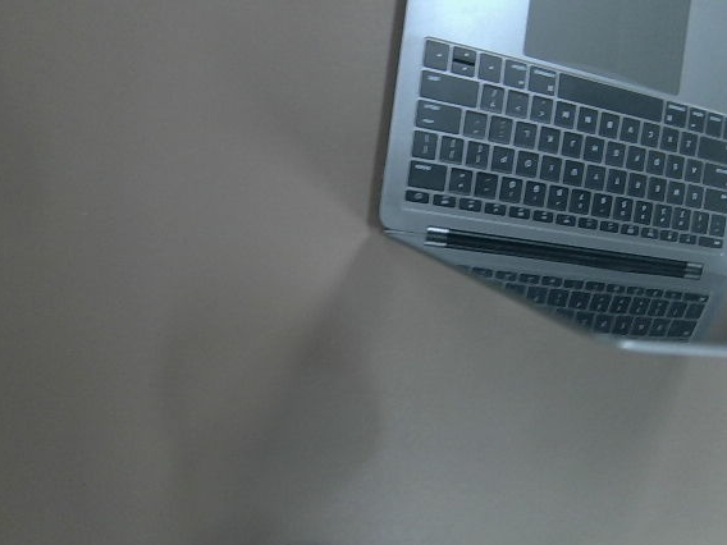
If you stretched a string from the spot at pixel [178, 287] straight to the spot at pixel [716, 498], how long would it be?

About 47.1 cm.

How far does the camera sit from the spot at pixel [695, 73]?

About 44.2 cm.

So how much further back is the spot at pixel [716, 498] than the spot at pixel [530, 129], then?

About 10.5 cm.

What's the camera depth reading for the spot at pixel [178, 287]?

About 33.9 cm.

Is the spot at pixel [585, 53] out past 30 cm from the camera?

Yes.

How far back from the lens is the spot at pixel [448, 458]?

About 40.9 cm.

